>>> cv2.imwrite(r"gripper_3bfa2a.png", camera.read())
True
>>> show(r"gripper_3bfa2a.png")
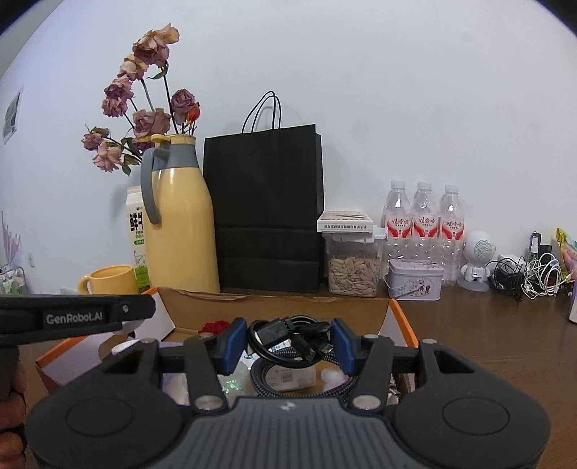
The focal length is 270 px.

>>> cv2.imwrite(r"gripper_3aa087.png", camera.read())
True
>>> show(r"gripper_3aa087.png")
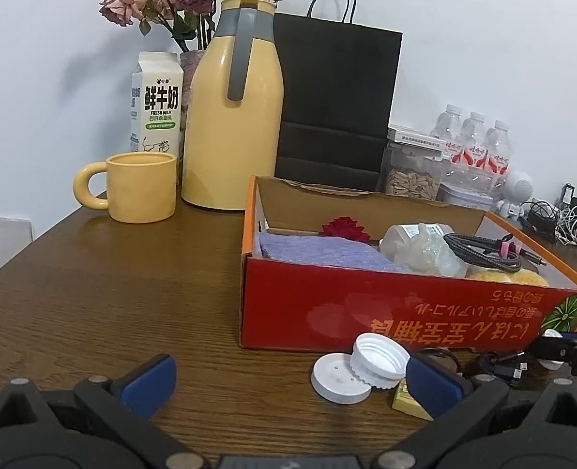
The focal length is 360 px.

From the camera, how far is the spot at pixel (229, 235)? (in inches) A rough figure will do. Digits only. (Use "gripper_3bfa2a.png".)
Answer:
22
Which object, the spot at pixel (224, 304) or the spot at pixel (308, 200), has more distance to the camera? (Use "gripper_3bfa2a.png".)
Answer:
spot at pixel (308, 200)
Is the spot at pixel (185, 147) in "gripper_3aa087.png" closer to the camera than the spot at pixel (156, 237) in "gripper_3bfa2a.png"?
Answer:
No
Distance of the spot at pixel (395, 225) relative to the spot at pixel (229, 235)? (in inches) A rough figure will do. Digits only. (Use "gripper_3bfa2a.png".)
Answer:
14
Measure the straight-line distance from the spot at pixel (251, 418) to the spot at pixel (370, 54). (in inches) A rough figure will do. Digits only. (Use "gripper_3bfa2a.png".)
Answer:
28
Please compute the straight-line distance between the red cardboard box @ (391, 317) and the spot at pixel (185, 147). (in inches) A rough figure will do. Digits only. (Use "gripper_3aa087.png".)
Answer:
16
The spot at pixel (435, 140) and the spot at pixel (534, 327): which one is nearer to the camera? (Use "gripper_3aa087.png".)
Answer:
spot at pixel (534, 327)
